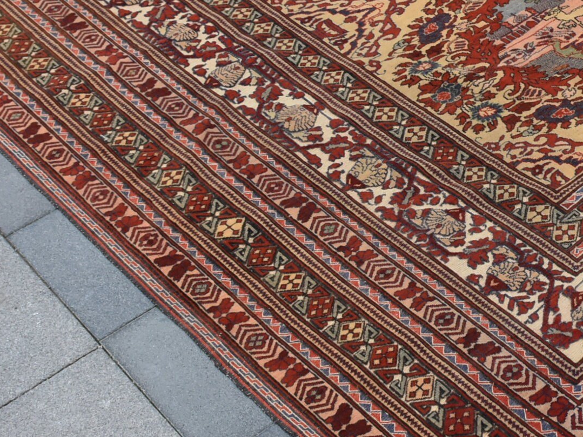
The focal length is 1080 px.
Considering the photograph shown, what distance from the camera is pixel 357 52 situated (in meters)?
3.59

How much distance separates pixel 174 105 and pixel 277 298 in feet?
2.96

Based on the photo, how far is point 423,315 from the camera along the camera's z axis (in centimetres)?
282

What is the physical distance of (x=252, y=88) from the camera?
11.7ft

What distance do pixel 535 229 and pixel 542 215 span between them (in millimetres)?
53

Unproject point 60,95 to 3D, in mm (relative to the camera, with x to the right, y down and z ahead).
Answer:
(-735, -403, 3684)

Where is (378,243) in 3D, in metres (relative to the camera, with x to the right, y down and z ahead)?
(0.24, 0.07, 3.02)

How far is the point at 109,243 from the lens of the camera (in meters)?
3.20

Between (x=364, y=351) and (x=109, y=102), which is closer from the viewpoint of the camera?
(x=364, y=351)

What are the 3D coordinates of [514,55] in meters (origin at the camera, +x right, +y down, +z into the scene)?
(0.72, -0.53, 3.44)

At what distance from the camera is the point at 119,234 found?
127 inches

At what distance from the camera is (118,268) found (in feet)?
10.3

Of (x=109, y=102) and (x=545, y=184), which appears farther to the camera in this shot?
(x=109, y=102)

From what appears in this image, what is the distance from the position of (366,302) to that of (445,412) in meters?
0.41

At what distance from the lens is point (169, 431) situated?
273cm

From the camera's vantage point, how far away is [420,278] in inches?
114

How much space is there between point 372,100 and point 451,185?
469mm

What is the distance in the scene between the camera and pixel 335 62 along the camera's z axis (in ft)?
11.7

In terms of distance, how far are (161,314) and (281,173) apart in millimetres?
568

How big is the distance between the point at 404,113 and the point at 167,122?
29.5 inches
